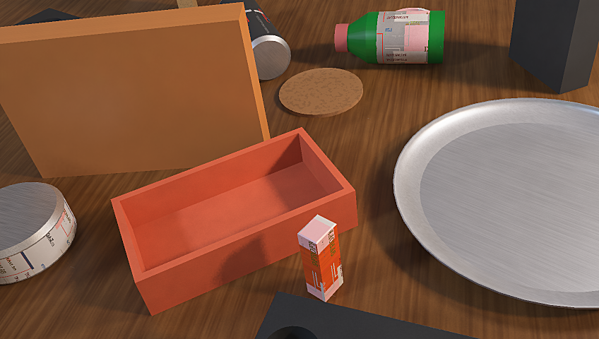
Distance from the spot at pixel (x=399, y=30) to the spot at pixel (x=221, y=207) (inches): 10.2 inches
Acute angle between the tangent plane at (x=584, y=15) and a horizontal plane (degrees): 90 degrees
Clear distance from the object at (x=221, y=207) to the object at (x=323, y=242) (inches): 1.1 inches
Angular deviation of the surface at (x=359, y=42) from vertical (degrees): 13 degrees
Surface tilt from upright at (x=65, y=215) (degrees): 1 degree
